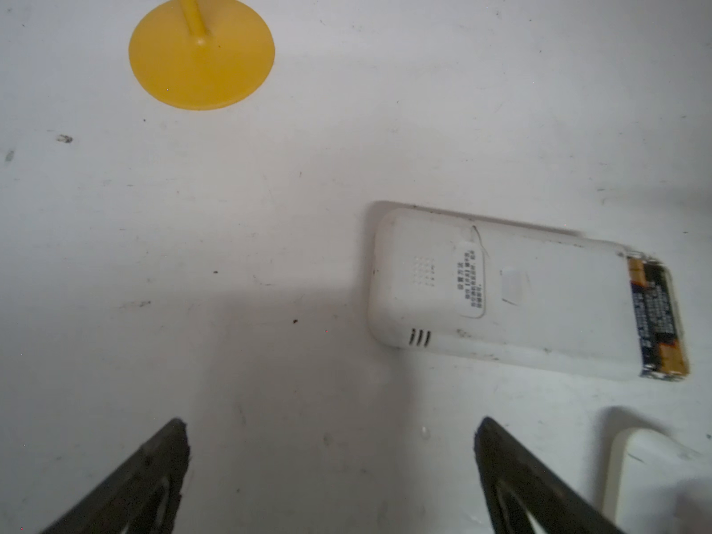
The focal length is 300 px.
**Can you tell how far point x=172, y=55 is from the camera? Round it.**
The camera is separated from point x=172, y=55 by 14 cm.

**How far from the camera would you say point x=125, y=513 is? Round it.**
Point x=125, y=513 appears at a camera distance of 6 cm.

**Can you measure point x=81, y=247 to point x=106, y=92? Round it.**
distance from point x=81, y=247 to point x=106, y=92 is roughly 8 cm

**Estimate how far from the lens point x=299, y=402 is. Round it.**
From where the picture was taken, point x=299, y=402 is about 12 cm away.

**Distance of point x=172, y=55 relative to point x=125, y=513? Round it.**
Measured point to point, point x=125, y=513 and point x=172, y=55 are 18 cm apart.

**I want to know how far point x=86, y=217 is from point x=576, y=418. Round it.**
Straight-line distance, point x=86, y=217 to point x=576, y=418: 22 cm.

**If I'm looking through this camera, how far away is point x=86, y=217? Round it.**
Measured from the camera, point x=86, y=217 is 12 cm away.

